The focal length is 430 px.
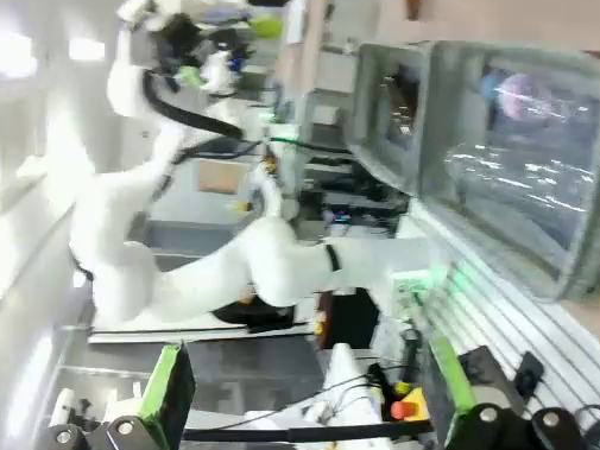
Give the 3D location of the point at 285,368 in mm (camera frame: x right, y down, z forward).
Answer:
(-143, 1455, 4187)

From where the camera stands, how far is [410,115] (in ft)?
2.291

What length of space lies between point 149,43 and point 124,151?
16.264 ft

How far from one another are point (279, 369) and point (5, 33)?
3.765 meters

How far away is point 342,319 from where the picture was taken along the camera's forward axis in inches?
86.46

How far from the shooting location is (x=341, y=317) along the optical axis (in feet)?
7.193

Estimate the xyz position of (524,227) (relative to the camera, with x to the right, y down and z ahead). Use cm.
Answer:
(26.2, 0.1, 45.5)

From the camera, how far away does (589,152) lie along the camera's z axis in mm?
358

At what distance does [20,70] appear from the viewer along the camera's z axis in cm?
227.4

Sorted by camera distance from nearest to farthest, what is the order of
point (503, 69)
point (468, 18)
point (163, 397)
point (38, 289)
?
1. point (163, 397)
2. point (503, 69)
3. point (468, 18)
4. point (38, 289)

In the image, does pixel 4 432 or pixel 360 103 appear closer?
pixel 360 103

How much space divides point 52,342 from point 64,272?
646mm

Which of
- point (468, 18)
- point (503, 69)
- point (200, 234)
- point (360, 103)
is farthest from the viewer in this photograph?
point (200, 234)

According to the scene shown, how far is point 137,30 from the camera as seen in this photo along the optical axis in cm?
55.3

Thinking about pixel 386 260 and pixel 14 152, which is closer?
pixel 386 260

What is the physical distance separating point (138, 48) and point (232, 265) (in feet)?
1.437

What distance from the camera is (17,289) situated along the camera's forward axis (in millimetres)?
2533

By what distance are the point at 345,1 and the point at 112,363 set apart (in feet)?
12.033

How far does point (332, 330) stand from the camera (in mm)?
2222

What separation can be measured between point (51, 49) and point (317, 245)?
2.964 m

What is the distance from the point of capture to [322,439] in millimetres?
568

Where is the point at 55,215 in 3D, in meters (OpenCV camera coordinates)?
(-2.032, -0.092, 3.173)

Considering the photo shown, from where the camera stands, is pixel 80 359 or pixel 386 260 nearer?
pixel 386 260
